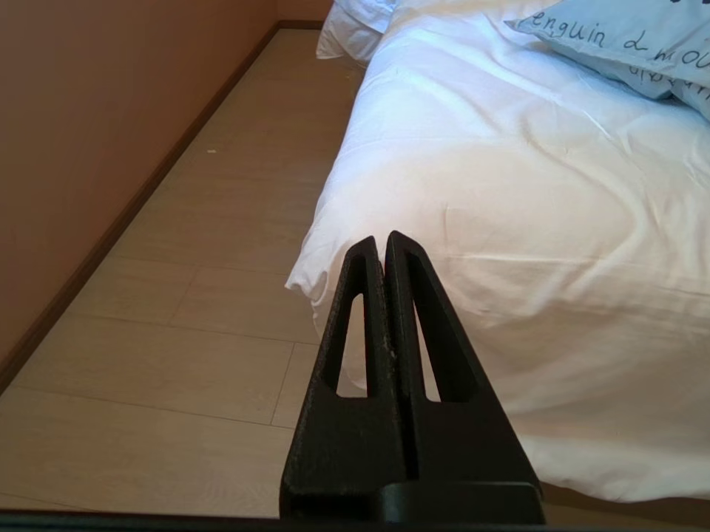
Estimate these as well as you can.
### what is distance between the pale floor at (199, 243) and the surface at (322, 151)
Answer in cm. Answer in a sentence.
The distance of the pale floor at (199, 243) from the surface at (322, 151) is about 54.5 centimeters.

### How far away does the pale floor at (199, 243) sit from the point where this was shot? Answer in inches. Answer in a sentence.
The depth of the pale floor at (199, 243) is 50.6 inches.

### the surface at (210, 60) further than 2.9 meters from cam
No

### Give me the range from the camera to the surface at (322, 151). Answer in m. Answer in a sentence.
The surface at (322, 151) lies at roughly 1.603 meters from the camera.

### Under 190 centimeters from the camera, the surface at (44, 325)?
Yes

